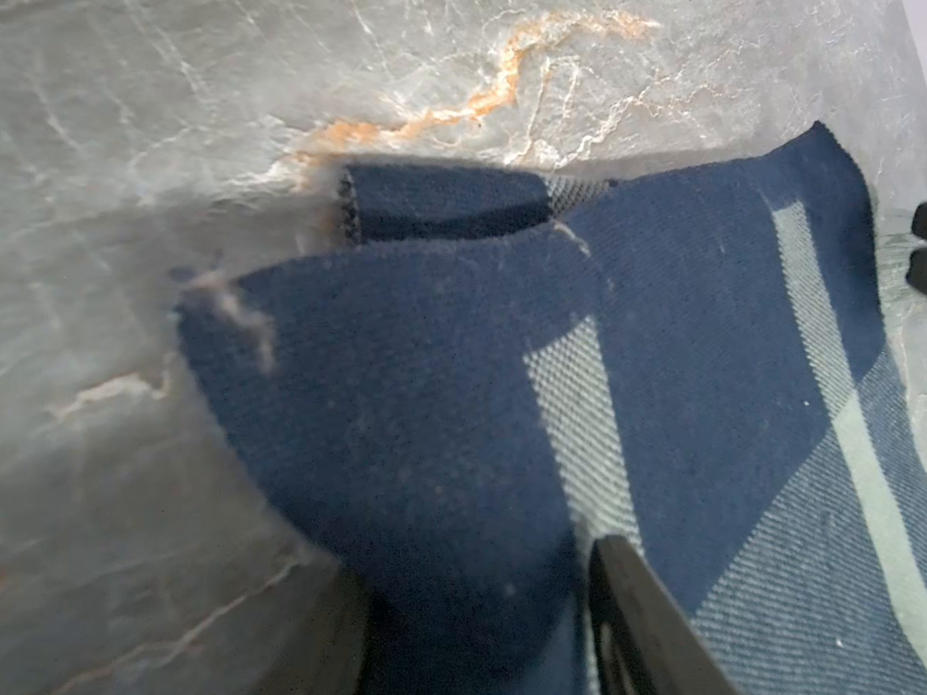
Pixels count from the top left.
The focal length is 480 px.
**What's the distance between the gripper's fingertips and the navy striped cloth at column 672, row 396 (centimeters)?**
7.5 centimetres

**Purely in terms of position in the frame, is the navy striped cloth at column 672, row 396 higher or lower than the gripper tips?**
higher

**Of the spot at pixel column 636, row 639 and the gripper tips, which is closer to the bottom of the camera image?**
the spot at pixel column 636, row 639

